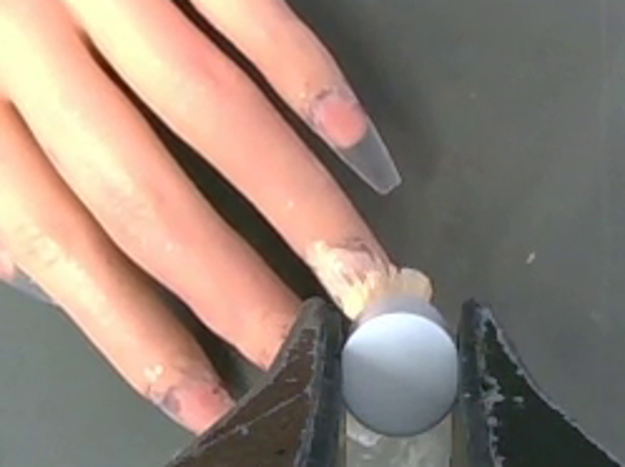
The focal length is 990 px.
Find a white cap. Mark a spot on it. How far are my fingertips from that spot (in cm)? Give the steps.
Where the fingertips would meet: at (411, 325), depth ≈ 14.9 cm
White cap: at (400, 360), depth ≈ 12.2 cm
Forward = object depth - fingertip depth = 12.2 - 14.9 = -2.7 cm
Right of the fingertips ≈ -0.1 cm
Down from the fingertips ≈ 0.1 cm
Distance = sqrt(forward^2 + right^2 + down^2) = sqrt((-2.7)^2 + (-0.1)^2 + 0.1^2) = 2.7 cm
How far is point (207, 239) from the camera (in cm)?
17.3
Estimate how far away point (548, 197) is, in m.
0.185
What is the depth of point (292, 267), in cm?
18.9
